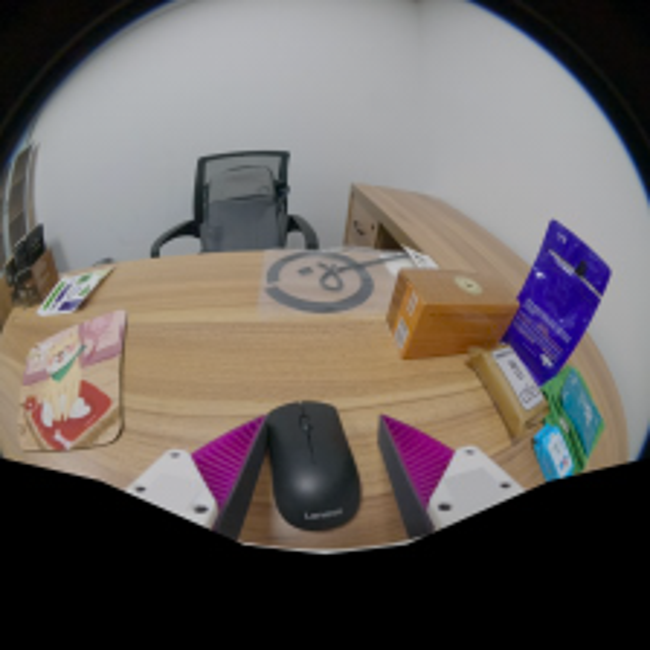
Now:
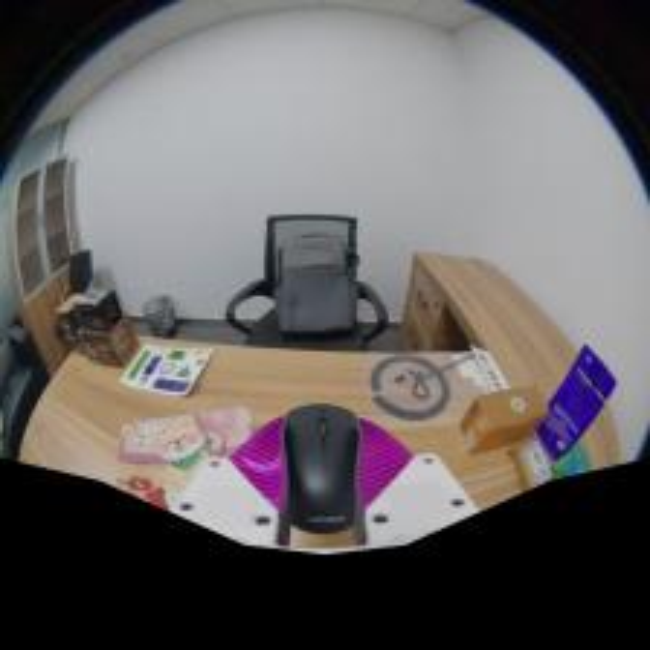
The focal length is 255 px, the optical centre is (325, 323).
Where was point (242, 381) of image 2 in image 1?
[129, 287]
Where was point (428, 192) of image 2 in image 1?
[371, 133]
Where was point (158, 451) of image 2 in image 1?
[45, 366]
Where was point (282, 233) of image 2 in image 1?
[212, 171]
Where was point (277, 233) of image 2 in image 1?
[206, 172]
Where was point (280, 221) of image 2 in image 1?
[210, 161]
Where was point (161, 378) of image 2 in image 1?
[65, 301]
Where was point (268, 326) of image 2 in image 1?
hidden
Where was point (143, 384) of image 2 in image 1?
[52, 310]
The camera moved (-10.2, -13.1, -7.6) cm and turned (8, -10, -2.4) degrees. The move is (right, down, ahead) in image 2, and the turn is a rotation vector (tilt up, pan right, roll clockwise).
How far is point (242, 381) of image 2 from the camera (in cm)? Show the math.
Same point in image 1: (129, 287)
Lens distortion: too large to triangulate
Depth ≈ 45.1 cm
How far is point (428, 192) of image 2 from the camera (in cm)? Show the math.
Same point in image 1: (371, 133)
Lens distortion: too large to triangulate
Depth ≈ 128.1 cm
